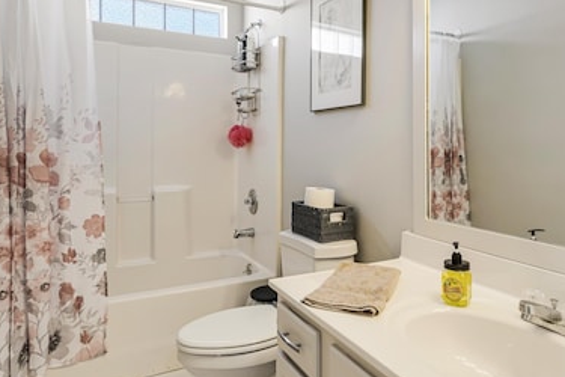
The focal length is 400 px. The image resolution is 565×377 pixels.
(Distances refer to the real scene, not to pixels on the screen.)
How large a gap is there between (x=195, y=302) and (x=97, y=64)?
1.64 metres

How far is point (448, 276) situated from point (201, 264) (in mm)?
2192

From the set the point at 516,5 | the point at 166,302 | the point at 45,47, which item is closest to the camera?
the point at 516,5

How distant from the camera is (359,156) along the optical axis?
171 cm

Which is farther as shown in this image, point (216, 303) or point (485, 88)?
point (216, 303)

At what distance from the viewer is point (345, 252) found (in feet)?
5.48

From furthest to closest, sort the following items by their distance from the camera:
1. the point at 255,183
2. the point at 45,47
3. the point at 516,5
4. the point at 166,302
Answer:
the point at 255,183
the point at 166,302
the point at 45,47
the point at 516,5

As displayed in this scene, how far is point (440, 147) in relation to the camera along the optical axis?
1302 mm

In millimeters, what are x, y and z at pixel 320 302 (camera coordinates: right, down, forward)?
(102, 284, 1034)

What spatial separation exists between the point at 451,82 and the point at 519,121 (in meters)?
0.27

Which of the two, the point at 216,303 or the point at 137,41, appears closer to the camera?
the point at 216,303

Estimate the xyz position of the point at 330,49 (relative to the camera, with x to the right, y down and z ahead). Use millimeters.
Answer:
(239, -677, 1846)

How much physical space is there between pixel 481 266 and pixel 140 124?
2.37 metres

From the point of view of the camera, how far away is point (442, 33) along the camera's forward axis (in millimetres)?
1260

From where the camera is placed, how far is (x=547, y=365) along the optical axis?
2.70 feet

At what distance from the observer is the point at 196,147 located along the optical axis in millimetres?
2941

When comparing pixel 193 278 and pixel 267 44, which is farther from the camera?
pixel 193 278

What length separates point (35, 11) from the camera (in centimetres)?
180

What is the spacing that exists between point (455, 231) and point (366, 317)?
0.47 meters

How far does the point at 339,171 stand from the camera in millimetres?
1847

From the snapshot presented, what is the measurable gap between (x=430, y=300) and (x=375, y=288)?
145 millimetres

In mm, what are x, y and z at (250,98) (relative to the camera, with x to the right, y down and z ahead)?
(-205, -625, 2703)

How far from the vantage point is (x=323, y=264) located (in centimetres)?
165
